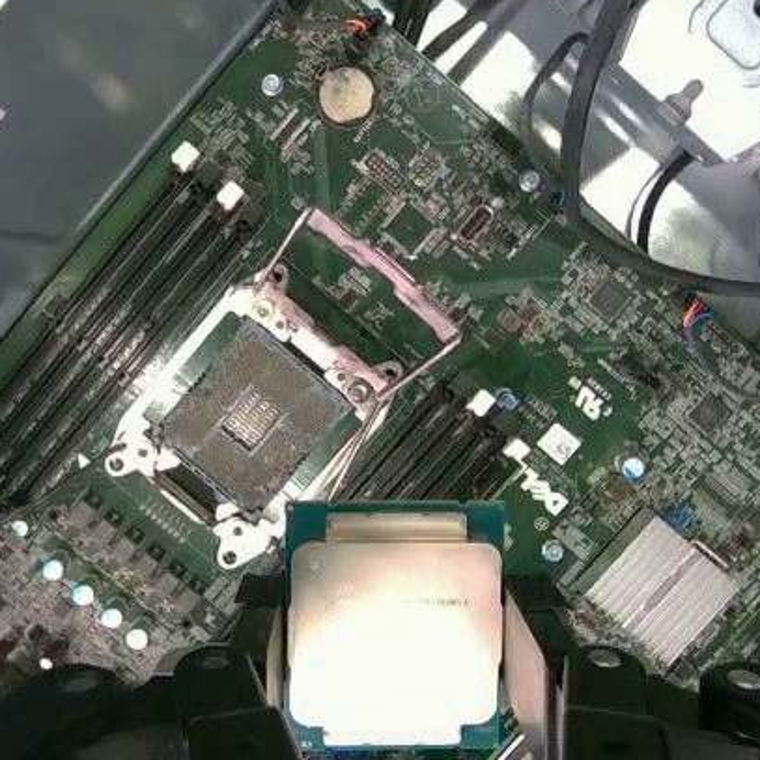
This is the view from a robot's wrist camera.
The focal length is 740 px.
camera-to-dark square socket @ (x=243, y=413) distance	27.9 centimeters
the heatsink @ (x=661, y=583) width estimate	4.4 centimeters
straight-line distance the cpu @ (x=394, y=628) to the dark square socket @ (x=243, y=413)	14.6 centimeters
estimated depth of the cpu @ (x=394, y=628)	14.4 centimeters
